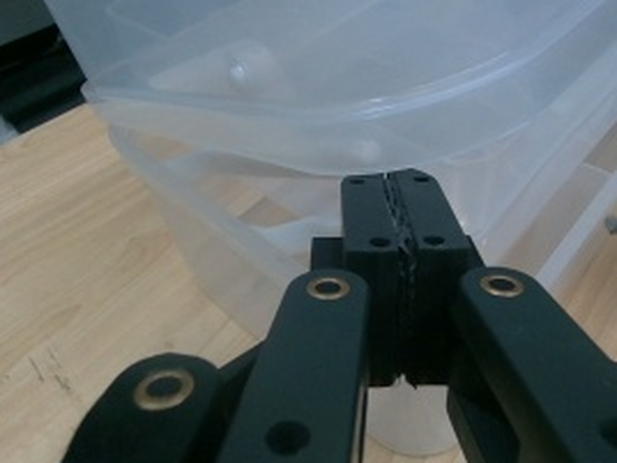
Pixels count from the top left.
Report the depth value at the spot at pixel [606, 312].
=> 23.9 cm.
If I'm looking through this camera, how far away is the spot at pixel [111, 187]?
=> 34.7 cm.
hey which is further back, the spot at pixel [454, 284] or the spot at pixel [58, 169]
=> The spot at pixel [58, 169].
